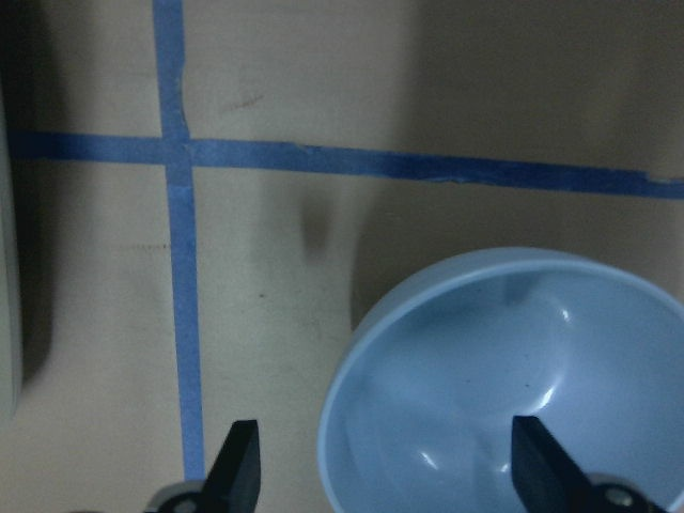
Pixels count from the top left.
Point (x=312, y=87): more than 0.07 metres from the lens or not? yes
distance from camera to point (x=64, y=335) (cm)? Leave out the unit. 21.0
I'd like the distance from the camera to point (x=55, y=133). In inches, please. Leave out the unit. 7.0
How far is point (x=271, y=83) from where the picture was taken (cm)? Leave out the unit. 17.3
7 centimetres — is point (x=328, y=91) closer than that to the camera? no
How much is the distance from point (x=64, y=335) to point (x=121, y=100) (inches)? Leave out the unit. 4.0
